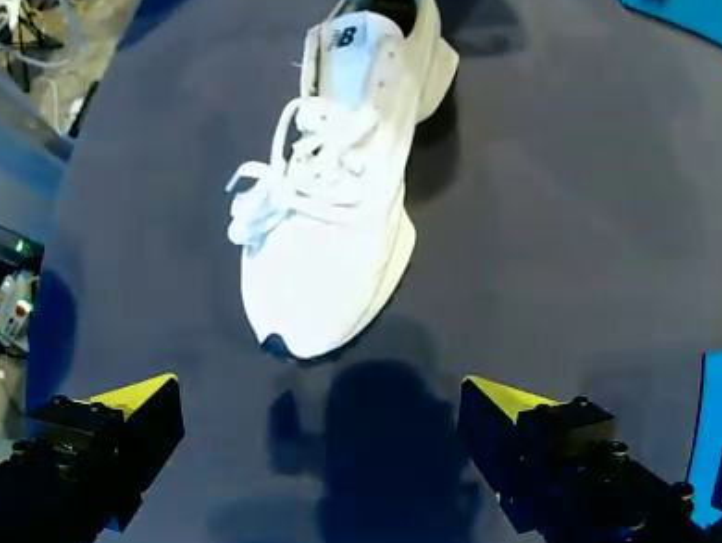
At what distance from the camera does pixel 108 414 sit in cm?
7.2

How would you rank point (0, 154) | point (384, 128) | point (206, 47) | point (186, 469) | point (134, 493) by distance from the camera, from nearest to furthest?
point (134, 493) → point (384, 128) → point (186, 469) → point (206, 47) → point (0, 154)

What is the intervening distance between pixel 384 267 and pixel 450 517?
0.631ft

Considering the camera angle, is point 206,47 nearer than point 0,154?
Yes

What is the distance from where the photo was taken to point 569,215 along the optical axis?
278 millimetres

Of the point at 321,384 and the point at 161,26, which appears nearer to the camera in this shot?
the point at 321,384

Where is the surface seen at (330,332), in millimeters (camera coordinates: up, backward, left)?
(-36, -228, 18)

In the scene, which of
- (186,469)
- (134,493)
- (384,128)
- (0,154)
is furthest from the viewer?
(0,154)

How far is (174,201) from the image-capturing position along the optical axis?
0.306 meters

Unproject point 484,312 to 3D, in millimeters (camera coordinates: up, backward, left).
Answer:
(-30, -270, -89)

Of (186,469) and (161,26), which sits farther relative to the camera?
(161,26)

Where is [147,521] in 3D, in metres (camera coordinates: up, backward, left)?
(-0.224, -0.250, 0.176)

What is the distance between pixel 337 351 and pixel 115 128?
320 millimetres

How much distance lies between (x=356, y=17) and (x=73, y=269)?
33.2cm

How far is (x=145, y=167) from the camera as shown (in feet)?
1.035

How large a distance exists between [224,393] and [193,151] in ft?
0.694

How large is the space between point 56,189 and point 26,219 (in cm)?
8.6

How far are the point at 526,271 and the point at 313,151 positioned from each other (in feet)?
0.578

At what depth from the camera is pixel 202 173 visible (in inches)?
12.16

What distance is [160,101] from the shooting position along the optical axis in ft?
1.087

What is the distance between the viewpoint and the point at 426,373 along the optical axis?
0.265 metres

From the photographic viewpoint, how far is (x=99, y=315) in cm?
28.9

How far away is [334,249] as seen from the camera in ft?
0.727
